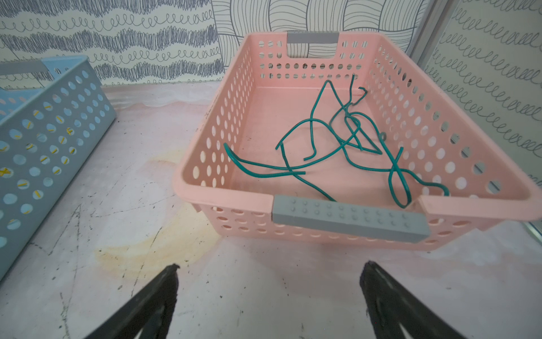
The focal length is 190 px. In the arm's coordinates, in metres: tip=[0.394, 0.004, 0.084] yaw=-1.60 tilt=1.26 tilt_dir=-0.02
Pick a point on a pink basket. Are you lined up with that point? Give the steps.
Pink basket: pixel (322, 218)
Going straight down, the gripper lands at: (271, 306)
Error right in the picture ≈ 0.027 m
Error up in the picture ≈ 0.021 m
Picture right, in the arm's axes = (cos(yaw), sin(yaw)) = (cos(-1.60), sin(-1.60)) = (-0.029, -1.000)
Picture up, in the arm's axes = (-sin(yaw), cos(yaw)) = (1.000, -0.029)
Move = error right · picture right + error up · picture up = 0.027 · (-0.029, -1.000) + 0.021 · (1.000, -0.029) = (0.020, -0.028) m
New position = tip + move = (0.394, 0.004) + (0.020, -0.028) = (0.414, -0.024) m
Distance to move = √(0.020² + (-0.028)²) = 0.034 m
Lined up (within 0.02 m)? 0.034 ≥ 0.02, so no
